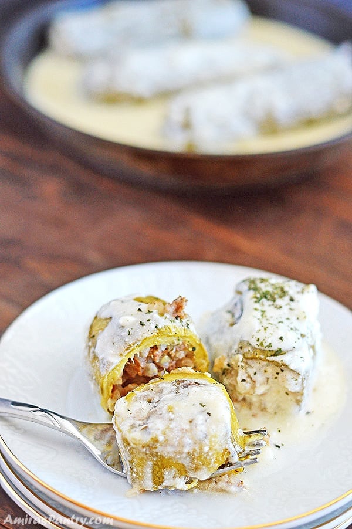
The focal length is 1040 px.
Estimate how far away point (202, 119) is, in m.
0.629
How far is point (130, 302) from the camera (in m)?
0.436
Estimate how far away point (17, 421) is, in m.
0.411
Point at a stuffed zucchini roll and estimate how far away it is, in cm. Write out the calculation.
Pixel: (175, 68)
Endpoints: (82, 82), (283, 53)
Size in pixels = sqrt((283 - 82)^2 + (82 - 53)^2) = 203 px
True size ≈ 13.6 cm
Depth = focal length * true size / size in pixels = 1040 * 13.6 / 203 = 69.7 cm
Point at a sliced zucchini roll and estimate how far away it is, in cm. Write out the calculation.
Pixel: (266, 343)
Endpoints: (263, 410), (271, 277)
Size in pixels = sqrt((271 - 263)^2 + (410 - 277)^2) = 133 px
True size ≈ 5.5 cm
Depth = focal length * true size / size in pixels = 1040 * 5.5 / 133 = 43.0 cm
